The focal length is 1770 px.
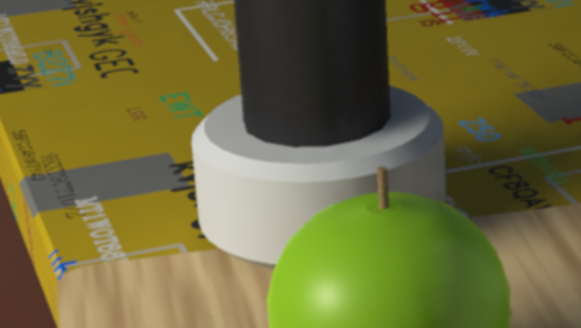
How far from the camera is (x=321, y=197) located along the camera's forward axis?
1.668 feet

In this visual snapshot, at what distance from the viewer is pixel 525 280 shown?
0.51 metres

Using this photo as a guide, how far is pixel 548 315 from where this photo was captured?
0.49 m

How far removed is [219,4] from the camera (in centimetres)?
76.6

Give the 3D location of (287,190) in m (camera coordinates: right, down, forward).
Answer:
(-0.001, 0.008, 0.509)

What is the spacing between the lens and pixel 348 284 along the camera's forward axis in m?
0.41

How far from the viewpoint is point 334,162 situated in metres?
0.51

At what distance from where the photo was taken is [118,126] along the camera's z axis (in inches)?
25.25

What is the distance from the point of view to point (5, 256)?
1.46 meters

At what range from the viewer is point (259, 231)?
518 mm
